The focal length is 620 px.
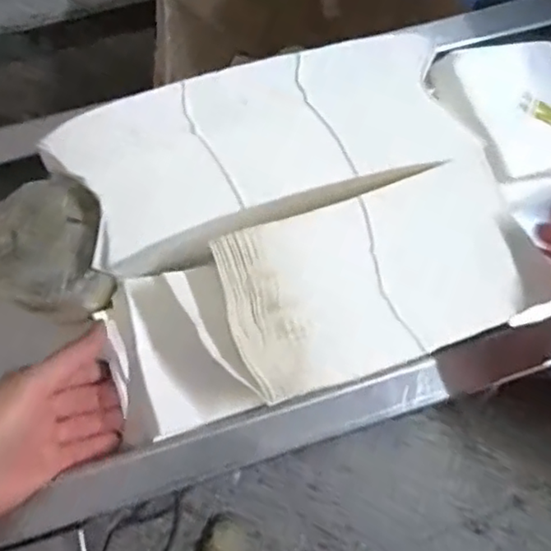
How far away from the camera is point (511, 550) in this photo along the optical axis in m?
1.477

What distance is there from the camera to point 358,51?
18.55 inches

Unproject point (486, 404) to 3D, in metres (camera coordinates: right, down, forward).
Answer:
(0.445, 0.248, 1.515)

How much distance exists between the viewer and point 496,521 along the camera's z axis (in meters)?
1.492

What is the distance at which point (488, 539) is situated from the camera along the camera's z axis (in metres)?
1.490

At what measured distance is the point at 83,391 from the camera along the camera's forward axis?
1.648ft

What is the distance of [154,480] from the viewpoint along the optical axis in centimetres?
143.5

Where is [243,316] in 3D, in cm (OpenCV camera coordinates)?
(-2.5, 2.2, 44.4)

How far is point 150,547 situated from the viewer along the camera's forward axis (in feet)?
4.655

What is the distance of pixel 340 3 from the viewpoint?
0.912 metres

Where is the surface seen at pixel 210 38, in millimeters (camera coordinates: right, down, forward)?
(-98, -360, 877)

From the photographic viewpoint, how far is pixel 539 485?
149.0 centimetres
